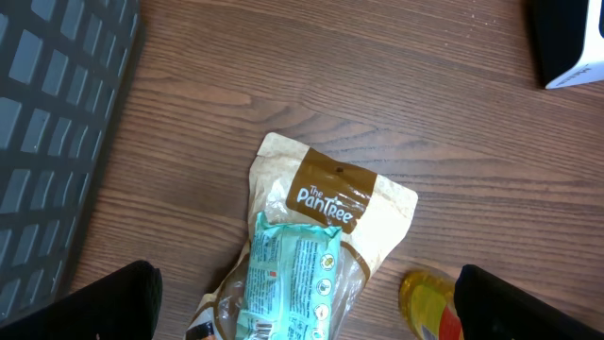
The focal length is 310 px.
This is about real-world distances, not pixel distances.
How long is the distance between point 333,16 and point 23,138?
27.9 cm

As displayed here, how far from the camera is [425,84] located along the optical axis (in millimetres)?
320

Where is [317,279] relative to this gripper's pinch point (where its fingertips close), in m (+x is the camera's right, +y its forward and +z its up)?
(0.012, 0.142, -0.050)

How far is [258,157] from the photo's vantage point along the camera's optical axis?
0.290 meters

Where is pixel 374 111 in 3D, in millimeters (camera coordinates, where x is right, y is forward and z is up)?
(73, 315, 61)

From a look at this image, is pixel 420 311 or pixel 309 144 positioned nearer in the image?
pixel 420 311

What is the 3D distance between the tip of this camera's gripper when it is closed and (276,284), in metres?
0.160

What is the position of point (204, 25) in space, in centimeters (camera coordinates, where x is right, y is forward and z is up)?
(-10.1, 30.9, 14.8)

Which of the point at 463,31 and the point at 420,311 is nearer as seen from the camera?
the point at 420,311

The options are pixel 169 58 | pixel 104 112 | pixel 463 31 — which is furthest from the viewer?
pixel 463 31

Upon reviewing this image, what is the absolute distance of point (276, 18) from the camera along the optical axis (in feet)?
1.032

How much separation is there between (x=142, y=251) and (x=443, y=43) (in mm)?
372

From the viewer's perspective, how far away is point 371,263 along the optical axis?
0.908ft

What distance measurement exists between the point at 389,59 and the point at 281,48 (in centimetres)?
11.2

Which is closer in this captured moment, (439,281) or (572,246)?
(439,281)

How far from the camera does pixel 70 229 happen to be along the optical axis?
243 millimetres

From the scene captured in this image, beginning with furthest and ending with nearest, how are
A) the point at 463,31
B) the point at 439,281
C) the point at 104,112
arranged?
the point at 463,31 > the point at 439,281 > the point at 104,112

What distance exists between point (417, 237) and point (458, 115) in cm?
13.4

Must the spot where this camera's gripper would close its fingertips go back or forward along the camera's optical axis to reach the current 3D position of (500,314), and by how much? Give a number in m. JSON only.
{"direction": "back", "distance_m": 0.020}

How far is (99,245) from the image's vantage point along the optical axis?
28.9 cm

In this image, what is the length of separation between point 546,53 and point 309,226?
303 millimetres

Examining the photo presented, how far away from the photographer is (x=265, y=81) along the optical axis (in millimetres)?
309

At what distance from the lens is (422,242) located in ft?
1.017

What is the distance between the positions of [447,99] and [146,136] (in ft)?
1.012

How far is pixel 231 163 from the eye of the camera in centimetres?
30.2

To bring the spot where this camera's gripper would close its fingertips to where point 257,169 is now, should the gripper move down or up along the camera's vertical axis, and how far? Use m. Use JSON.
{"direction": "up", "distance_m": 0.035}

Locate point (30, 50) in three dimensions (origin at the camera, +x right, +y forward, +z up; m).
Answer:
(-0.142, 0.158, 0.063)
